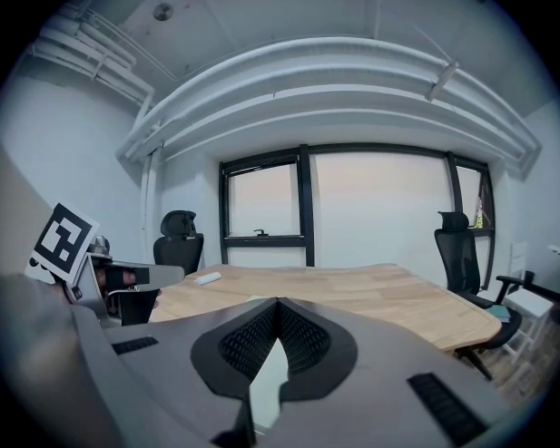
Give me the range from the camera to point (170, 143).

Depth: 1.104 m.

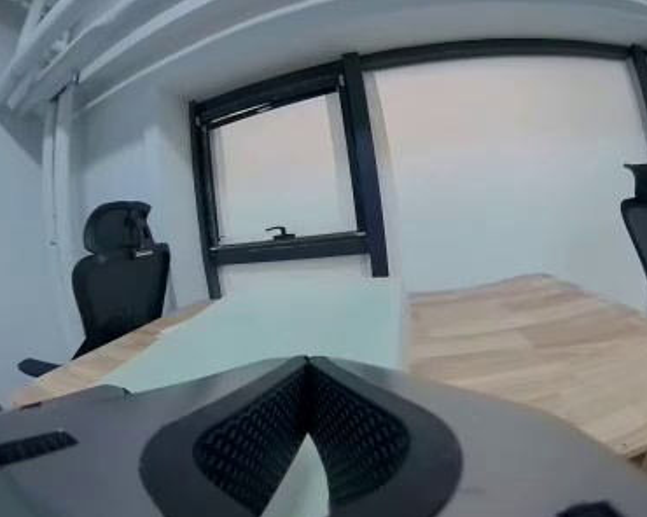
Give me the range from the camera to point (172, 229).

Depth: 1.099 m.

